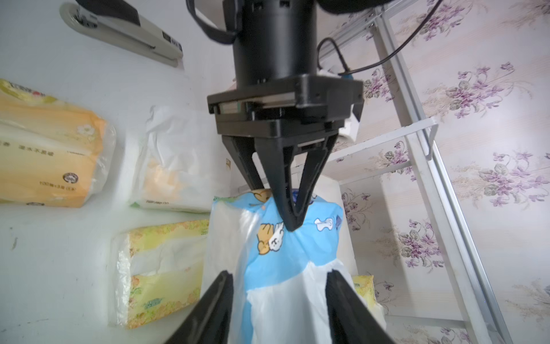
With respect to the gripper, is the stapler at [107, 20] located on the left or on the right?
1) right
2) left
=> 2) left
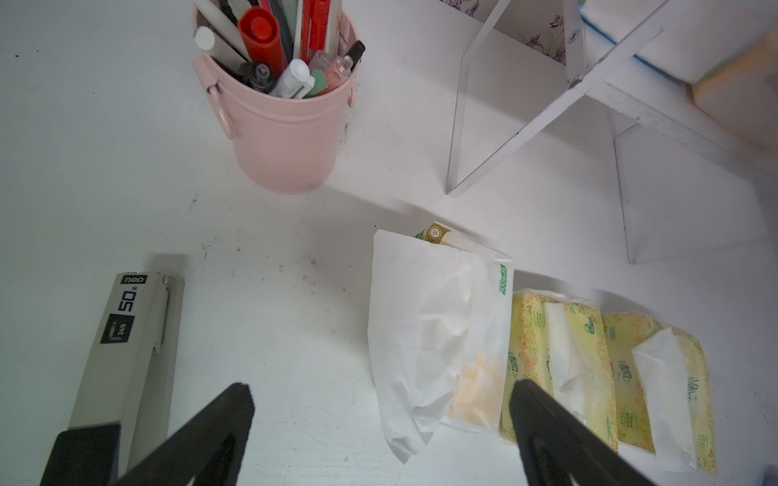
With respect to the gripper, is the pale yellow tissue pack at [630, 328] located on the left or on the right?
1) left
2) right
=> 2) right
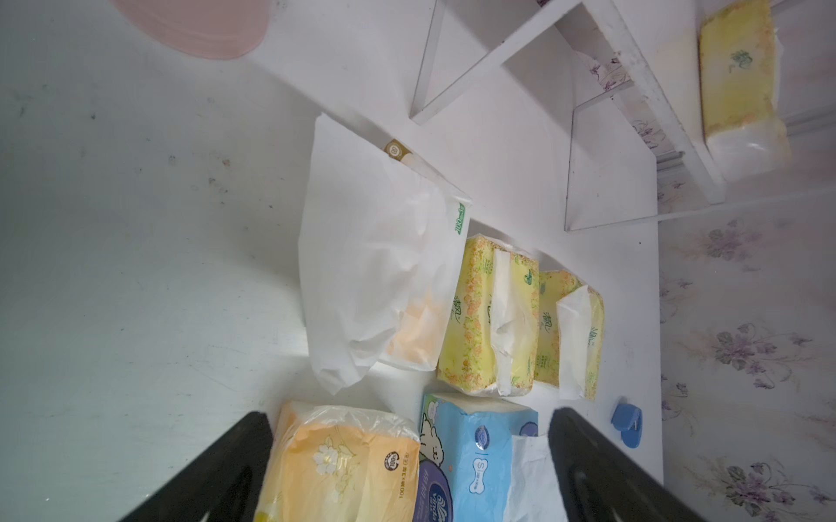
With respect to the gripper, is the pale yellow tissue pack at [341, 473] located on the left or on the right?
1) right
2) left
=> 2) left
